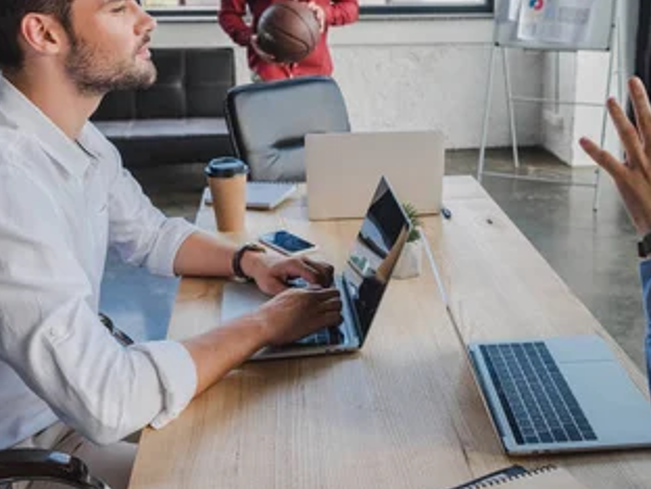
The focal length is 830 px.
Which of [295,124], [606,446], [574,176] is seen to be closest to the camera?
[606,446]

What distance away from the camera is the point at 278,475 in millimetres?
1038

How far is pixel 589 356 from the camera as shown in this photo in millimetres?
1255

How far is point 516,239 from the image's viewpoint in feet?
5.89

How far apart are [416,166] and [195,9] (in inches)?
149

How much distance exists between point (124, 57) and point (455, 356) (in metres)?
0.75

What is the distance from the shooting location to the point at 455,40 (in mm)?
5300

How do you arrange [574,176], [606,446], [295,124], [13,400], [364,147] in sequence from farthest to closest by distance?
[574,176] → [295,124] → [364,147] → [13,400] → [606,446]

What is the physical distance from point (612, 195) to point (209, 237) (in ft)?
10.8

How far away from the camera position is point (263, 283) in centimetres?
157

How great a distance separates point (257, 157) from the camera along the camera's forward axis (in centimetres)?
250

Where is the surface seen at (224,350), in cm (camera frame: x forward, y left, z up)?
(125, 14, -15)

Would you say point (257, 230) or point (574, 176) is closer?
point (257, 230)

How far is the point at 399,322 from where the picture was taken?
56.4 inches

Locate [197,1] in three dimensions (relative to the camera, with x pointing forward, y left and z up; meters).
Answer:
(5.43, 0.83, 1.58)

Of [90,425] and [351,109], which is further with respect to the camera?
[351,109]

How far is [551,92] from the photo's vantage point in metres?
5.29

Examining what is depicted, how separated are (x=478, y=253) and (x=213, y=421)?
0.76m

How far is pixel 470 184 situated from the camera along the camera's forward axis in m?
2.22

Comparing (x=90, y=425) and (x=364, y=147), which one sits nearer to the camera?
(x=90, y=425)

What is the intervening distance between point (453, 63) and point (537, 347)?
434cm

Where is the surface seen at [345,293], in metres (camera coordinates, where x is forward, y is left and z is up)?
(1.52, -0.04, -0.09)

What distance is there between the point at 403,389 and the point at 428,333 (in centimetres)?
19
